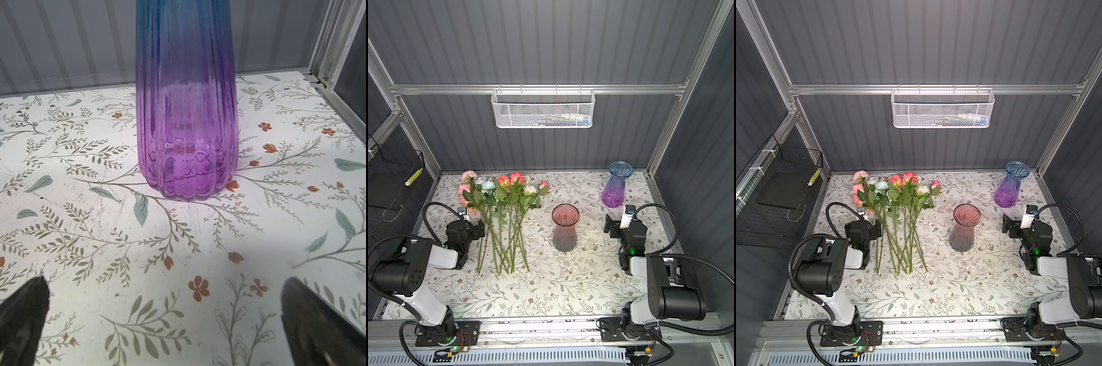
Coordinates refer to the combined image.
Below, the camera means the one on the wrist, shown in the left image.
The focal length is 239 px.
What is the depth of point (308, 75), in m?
0.41
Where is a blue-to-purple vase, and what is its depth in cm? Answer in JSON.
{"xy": [186, 102], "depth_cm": 18.1}
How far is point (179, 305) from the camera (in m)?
0.18
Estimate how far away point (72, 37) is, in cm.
41.9
